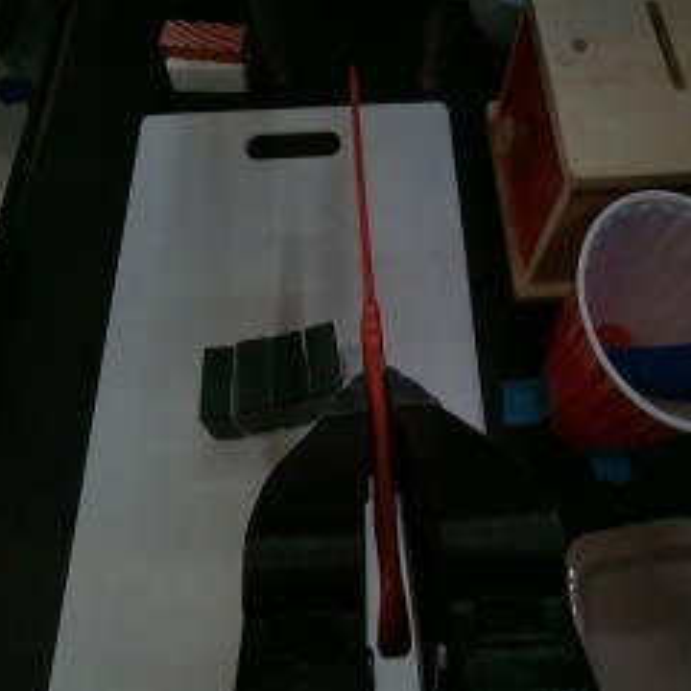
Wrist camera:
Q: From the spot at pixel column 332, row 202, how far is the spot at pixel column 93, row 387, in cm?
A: Somewhere around 20.9 cm.
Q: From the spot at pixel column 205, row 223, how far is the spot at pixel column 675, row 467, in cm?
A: Somewhere around 37.0 cm.
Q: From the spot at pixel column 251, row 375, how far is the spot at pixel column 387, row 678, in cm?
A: Somewhere around 15.8 cm.
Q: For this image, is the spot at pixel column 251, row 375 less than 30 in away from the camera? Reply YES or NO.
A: YES
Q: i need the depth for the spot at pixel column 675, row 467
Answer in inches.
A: The depth is 11.5 in.
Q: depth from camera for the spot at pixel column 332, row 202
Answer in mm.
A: I'd estimate 373 mm.
